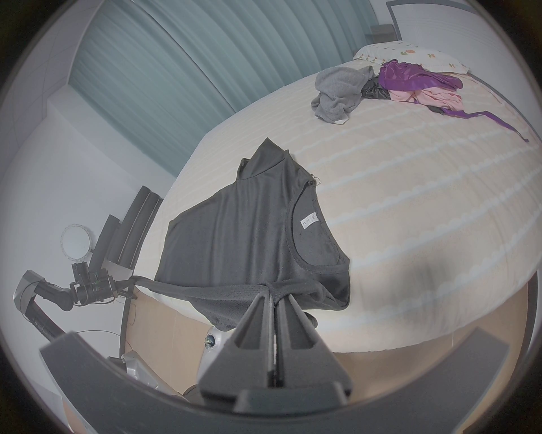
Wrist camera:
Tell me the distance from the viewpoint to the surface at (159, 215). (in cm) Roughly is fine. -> 76 centimeters
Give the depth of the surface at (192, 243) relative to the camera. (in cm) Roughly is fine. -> 41 centimeters
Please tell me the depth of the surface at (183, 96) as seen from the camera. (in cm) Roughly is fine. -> 118 centimeters
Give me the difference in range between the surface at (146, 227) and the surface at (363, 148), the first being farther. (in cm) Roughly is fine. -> 143 centimeters
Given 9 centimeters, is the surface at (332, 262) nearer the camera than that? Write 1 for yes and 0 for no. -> 0
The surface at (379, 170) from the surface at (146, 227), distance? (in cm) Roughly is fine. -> 248 centimeters
